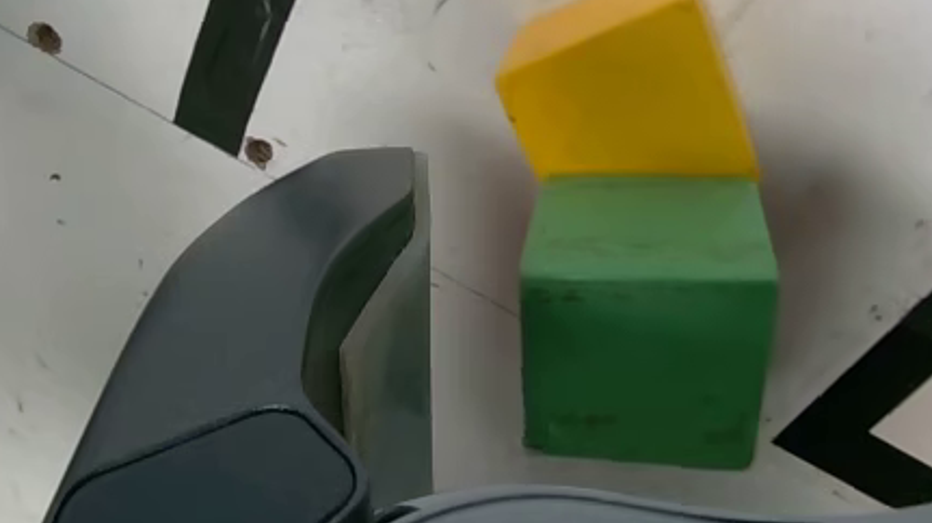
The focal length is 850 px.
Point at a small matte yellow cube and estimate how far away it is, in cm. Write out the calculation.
Position in the image: (613, 85)
Opposite edges: (518, 134), (723, 65)
Apparent size = √((723 - 518)² + (134 - 65)²) = 216 px
Real size ≈ 3.9 cm
Depth = focal length × real size / apparent size = 850 × 3.9 / 216 = 15.3 cm
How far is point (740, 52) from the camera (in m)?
0.187
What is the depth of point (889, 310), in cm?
20.9
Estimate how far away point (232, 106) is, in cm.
22.4
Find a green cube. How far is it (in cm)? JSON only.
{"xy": [600, 279], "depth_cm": 13.2}
